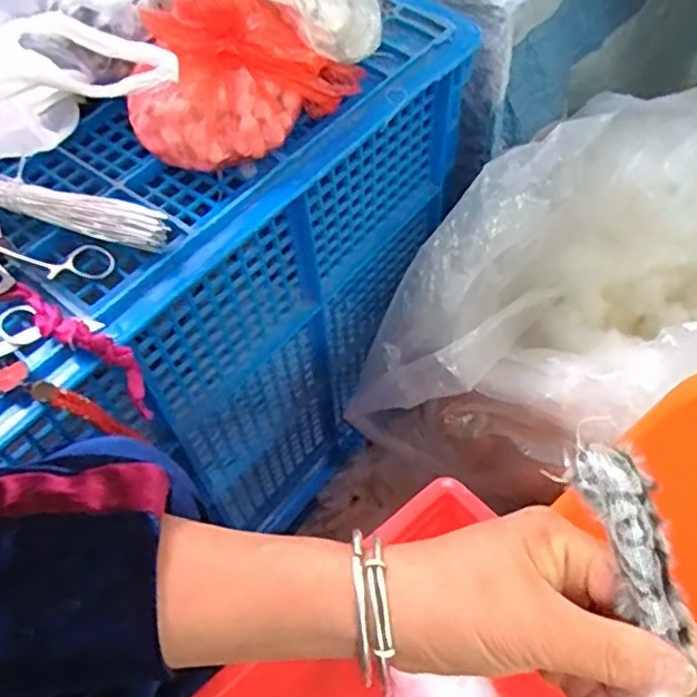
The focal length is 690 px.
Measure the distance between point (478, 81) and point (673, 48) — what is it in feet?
1.529

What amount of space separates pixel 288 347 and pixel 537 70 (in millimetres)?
375

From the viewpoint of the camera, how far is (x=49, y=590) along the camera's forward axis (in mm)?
293

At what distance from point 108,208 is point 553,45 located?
18.92 inches

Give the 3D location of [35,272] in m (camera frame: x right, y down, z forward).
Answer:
(-0.211, -0.051, 0.462)

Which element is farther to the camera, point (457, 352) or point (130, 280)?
point (457, 352)

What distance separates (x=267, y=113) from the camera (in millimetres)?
489

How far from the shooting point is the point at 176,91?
0.469 m

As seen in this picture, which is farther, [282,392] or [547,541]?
[282,392]

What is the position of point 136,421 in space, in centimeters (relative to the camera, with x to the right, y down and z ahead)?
(-16.1, 5.5, 52.1)

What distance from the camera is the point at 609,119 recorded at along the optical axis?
0.622 metres

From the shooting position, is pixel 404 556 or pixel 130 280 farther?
pixel 130 280

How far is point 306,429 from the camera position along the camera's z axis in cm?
79.7

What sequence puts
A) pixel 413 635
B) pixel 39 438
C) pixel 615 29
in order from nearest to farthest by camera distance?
pixel 413 635
pixel 39 438
pixel 615 29

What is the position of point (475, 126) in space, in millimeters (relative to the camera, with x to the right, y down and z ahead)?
(132, -230, 713)

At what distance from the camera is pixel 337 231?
60.2cm

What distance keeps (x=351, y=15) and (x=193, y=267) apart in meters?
0.229

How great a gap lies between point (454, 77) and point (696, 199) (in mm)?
303

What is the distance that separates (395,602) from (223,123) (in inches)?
13.58

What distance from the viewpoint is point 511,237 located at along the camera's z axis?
0.605 meters

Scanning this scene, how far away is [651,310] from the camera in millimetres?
789

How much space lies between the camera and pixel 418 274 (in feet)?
2.010

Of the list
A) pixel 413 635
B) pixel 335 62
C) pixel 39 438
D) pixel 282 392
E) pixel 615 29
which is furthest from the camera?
pixel 615 29
